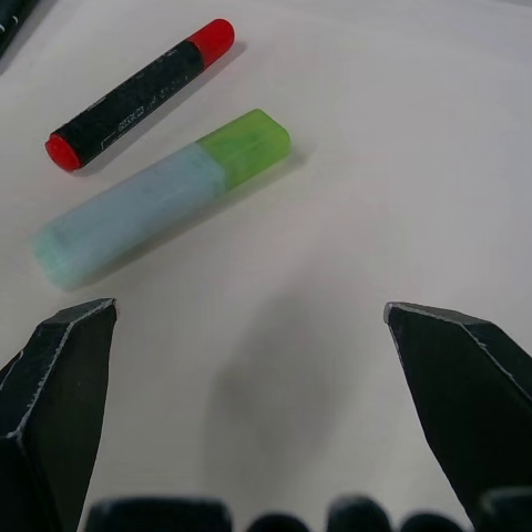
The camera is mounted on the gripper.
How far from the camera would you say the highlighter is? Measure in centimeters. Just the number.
18.3
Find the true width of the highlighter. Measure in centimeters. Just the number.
2.8
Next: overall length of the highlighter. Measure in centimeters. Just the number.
11.9
